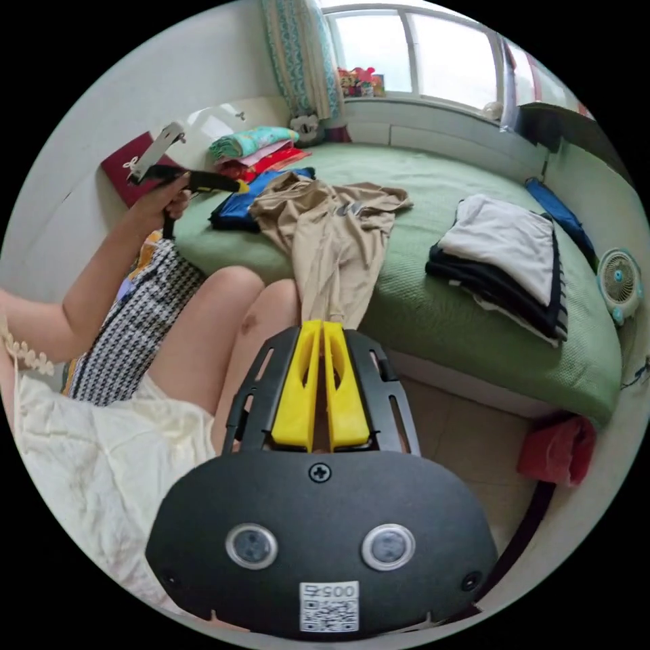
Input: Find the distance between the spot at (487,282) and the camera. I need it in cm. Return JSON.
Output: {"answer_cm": 27.7}
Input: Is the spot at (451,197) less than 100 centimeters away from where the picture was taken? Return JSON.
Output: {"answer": true}
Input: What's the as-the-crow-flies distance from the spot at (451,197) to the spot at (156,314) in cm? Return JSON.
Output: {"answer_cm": 137.0}
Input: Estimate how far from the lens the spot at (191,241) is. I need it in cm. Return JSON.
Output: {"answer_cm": 64.7}
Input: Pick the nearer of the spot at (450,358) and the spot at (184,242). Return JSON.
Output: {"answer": "spot at (450,358)"}
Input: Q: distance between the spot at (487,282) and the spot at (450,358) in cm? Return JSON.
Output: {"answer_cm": 18.4}
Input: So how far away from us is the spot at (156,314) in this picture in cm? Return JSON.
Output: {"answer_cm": 67.3}
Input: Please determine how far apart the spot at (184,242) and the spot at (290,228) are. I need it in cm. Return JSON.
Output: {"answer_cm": 56.2}
